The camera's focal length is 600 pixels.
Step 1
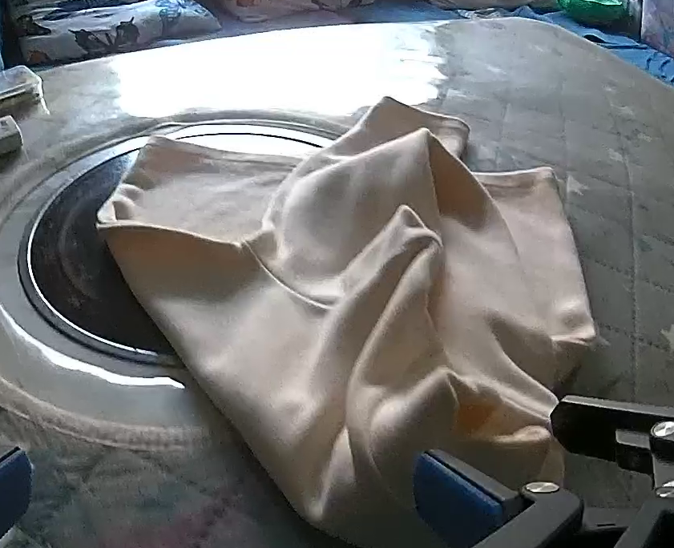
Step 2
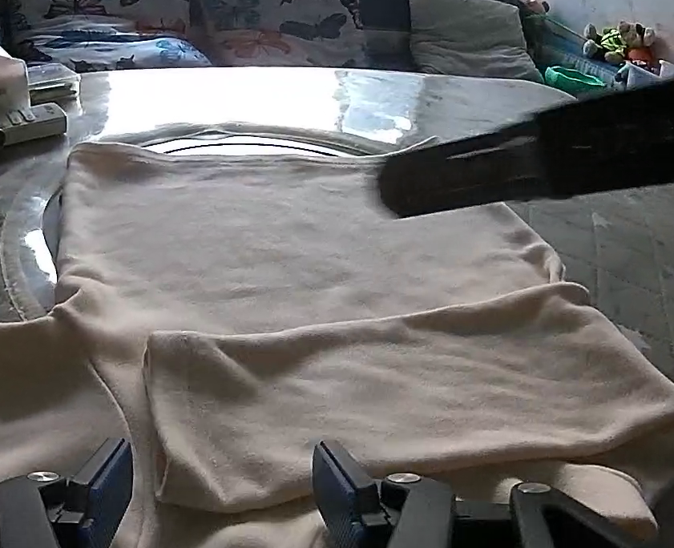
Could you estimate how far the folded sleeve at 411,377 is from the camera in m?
0.235 m
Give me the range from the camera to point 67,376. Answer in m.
0.208 m
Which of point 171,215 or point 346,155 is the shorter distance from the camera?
Point 171,215
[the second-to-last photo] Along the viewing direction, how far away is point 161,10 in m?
1.613 m
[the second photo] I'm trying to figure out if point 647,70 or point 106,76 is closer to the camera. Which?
Point 106,76
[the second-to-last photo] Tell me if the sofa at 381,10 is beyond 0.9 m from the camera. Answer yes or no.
Yes
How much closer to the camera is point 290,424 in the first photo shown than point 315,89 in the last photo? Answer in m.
0.390 m
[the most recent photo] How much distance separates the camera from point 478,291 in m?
0.319 m
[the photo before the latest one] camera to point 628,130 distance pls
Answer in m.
0.512 m
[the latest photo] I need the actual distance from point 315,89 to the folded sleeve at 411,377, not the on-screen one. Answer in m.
0.442 m
